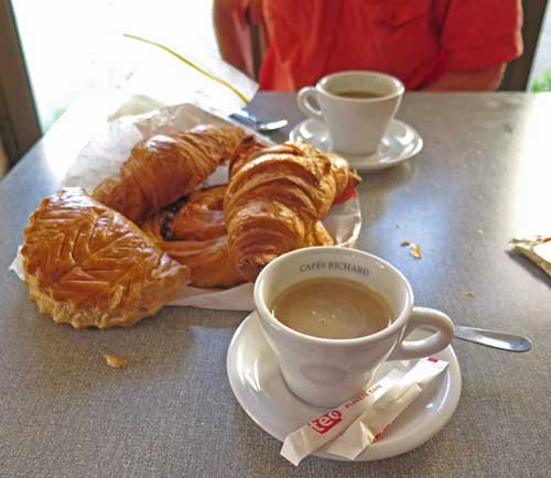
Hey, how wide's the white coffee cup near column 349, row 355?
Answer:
3.8 inches.
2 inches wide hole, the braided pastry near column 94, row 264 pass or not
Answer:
No.
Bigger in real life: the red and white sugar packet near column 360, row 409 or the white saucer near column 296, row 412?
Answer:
The white saucer.
